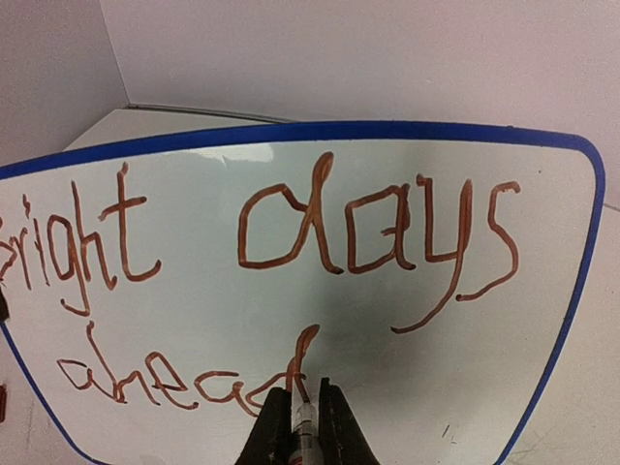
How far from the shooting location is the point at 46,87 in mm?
440

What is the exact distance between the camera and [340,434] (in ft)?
0.224

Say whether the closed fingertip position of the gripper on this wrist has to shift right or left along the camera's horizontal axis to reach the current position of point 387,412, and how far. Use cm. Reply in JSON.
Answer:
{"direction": "right", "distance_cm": 3.6}

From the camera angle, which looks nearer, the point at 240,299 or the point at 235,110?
the point at 240,299

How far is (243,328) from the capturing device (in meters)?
0.120

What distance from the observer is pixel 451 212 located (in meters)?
0.101

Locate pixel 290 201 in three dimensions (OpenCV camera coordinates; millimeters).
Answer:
(-4, -10, 102)

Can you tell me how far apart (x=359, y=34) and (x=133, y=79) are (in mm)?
474

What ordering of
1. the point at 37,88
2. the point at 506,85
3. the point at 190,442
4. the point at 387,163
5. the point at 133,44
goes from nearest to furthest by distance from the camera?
1. the point at 387,163
2. the point at 190,442
3. the point at 506,85
4. the point at 37,88
5. the point at 133,44

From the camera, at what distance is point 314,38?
41.1 centimetres

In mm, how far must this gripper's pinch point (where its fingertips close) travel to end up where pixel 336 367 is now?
33

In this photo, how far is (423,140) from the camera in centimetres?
9.4

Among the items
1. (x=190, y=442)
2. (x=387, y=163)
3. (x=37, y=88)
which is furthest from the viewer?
(x=37, y=88)

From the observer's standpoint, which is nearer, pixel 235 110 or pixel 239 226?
pixel 239 226

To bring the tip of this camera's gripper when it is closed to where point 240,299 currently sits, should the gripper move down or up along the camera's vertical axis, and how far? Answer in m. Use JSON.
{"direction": "up", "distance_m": 0.028}

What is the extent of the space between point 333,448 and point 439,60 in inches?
17.50

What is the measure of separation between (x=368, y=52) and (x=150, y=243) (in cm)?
41.0

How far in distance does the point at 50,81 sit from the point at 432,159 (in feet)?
2.169

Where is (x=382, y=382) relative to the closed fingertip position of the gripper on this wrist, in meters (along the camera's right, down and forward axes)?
(0.030, 0.010, 0.033)

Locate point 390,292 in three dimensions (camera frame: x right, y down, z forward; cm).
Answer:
(3.0, 2.0, 11.2)

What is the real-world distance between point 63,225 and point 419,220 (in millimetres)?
132

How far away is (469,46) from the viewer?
0.340 meters

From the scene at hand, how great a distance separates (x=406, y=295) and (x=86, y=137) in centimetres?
66.6

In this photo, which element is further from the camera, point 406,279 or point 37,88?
point 37,88

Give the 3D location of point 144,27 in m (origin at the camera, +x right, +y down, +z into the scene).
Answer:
(-0.289, -0.377, 0.479)

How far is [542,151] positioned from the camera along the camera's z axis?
0.302 ft

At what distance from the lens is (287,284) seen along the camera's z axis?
112 millimetres
